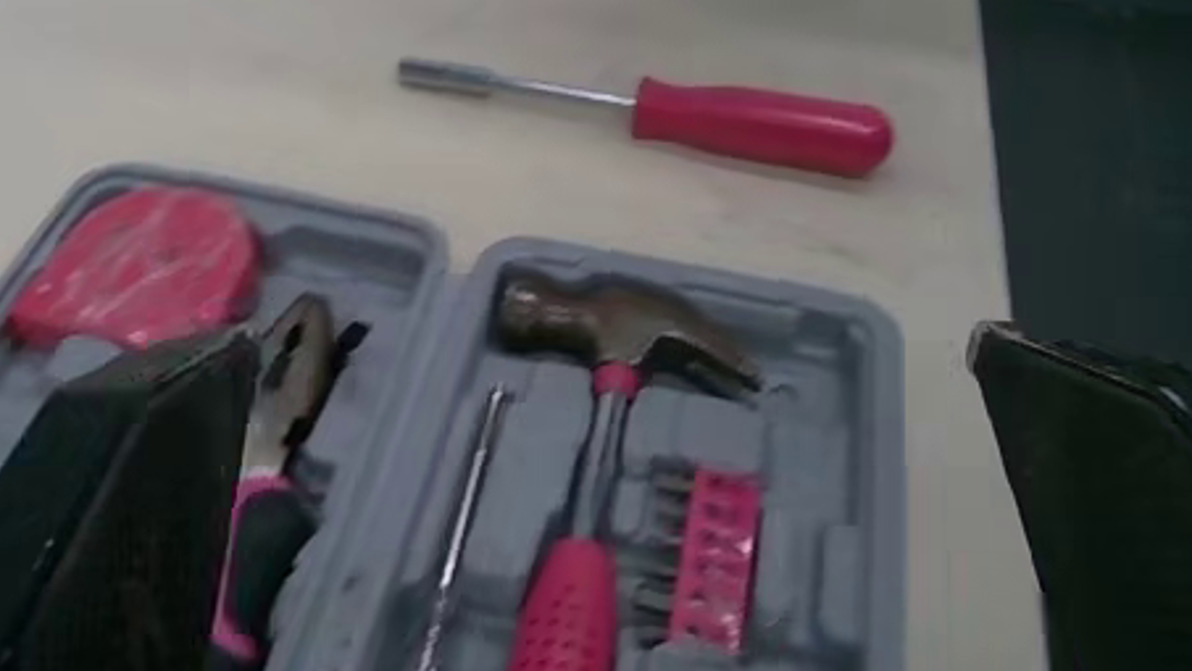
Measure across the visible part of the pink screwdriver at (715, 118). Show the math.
Physical size ≈ 17.5 cm
Edge pixels: (397, 69), (891, 146)
Apparent size = √((891 - 397)² + (146 - 69)²) = 500 px
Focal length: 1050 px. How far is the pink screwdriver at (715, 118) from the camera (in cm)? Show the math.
Distance from the camera = focal length · physical size / apparent size = 1050 · 17.5 / 500 = 36.8 cm
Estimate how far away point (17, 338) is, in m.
0.29
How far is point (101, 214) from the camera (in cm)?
30.6
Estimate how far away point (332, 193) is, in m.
0.35
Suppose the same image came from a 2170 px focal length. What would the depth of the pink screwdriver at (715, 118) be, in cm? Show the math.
Distance from the camera = focal length · physical size / apparent size = 2170 · 17.5 / 500 = 76.0 cm
